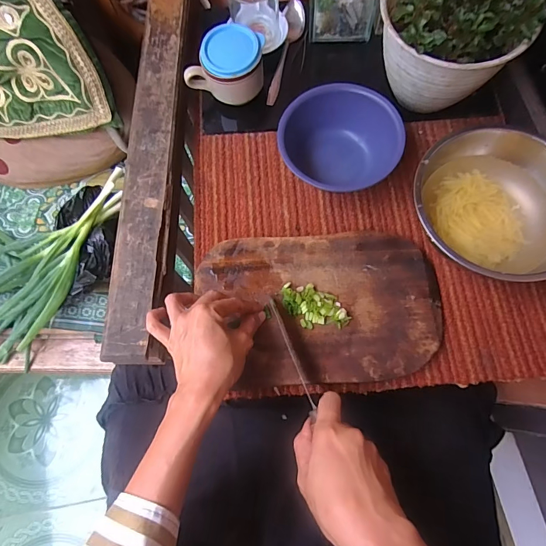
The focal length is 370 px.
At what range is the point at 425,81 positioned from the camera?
1.438 ft

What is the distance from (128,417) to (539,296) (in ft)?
1.795

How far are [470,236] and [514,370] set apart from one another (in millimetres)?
160

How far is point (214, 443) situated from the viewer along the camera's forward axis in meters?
0.439

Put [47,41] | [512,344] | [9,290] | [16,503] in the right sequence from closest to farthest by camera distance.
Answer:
[512,344], [47,41], [9,290], [16,503]

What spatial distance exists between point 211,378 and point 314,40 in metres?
0.515

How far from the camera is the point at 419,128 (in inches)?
20.95

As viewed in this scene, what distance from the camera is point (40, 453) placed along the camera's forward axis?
2.978 feet

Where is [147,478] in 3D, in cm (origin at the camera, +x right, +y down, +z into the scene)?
(-10.1, 16.6, 29.9)

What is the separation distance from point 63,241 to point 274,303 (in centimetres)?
43.9

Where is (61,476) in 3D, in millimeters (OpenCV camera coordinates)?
(-508, 488, 892)

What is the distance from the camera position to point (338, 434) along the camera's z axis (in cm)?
32.6

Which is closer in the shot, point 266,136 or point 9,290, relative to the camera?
point 266,136

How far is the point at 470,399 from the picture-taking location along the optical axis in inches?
19.71

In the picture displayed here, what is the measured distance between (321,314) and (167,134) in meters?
0.318

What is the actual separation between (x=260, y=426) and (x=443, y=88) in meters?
0.467

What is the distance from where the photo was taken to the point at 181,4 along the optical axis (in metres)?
0.571

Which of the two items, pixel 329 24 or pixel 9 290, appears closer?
pixel 329 24

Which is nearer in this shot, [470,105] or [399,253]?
[399,253]

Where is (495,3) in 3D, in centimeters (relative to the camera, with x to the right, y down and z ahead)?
(24.3, -29.5, 40.7)

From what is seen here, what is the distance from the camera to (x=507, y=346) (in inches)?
16.98

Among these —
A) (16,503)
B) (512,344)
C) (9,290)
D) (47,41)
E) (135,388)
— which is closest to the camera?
(512,344)

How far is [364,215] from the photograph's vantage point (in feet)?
1.635
